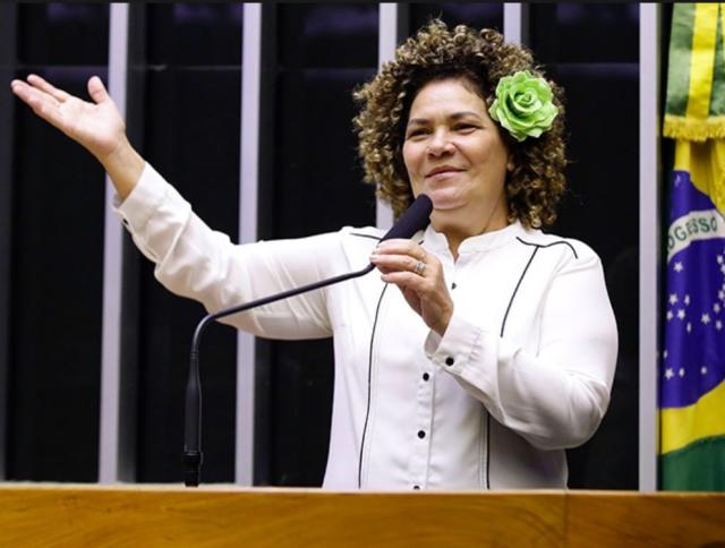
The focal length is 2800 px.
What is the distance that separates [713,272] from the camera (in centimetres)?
804

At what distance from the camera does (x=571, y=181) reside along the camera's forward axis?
8.82 metres

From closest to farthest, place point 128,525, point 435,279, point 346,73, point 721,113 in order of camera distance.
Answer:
1. point 128,525
2. point 435,279
3. point 721,113
4. point 346,73

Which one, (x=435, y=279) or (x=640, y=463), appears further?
(x=640, y=463)

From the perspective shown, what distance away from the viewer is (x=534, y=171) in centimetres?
537

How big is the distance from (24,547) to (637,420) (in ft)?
18.4

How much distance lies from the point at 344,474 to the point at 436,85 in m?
0.85

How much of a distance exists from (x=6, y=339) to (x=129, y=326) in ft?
1.45

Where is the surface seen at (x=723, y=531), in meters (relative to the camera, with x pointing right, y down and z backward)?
(0.41, 0.29, -3.19)

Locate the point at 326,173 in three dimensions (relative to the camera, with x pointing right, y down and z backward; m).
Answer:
(-0.12, -0.33, -9.30)

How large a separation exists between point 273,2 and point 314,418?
4.60 feet

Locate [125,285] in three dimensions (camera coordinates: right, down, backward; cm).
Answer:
(-79, 4, -928)

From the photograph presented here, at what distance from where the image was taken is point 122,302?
30.4ft

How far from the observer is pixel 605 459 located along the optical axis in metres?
8.76

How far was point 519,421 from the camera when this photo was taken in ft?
15.0

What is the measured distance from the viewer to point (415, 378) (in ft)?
16.0

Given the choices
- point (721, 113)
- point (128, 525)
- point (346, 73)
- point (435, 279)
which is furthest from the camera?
point (346, 73)

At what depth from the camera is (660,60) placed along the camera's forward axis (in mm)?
8633

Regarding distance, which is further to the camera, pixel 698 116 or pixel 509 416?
pixel 698 116

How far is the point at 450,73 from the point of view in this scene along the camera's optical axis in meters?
5.39

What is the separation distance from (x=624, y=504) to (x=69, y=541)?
25.2 inches

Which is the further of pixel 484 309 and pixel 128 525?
pixel 484 309

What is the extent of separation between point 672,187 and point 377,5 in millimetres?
1509
